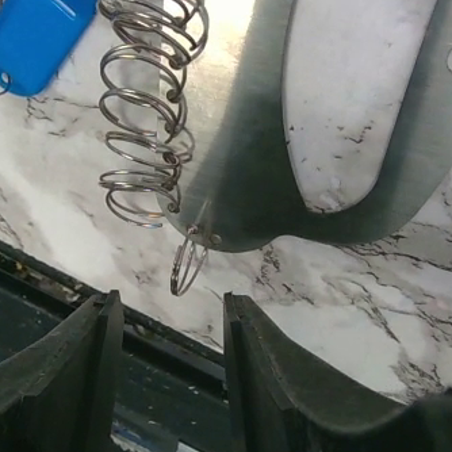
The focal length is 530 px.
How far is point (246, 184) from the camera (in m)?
0.163
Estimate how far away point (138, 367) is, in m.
0.243
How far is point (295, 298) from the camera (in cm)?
18.3
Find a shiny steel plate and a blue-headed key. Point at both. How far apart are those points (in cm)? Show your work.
Shiny steel plate: at (242, 199), depth ≈ 16.6 cm
Blue-headed key: at (49, 7), depth ≈ 14.8 cm
Gap across the image ≈ 7.7 cm
Depth gap = 16.6 - 14.8 = 1.8 cm
Straight-line distance = sqrt(gap across the image^2 + depth gap^2) = sqrt(7.7^2 + 1.8^2) = 7.9 cm
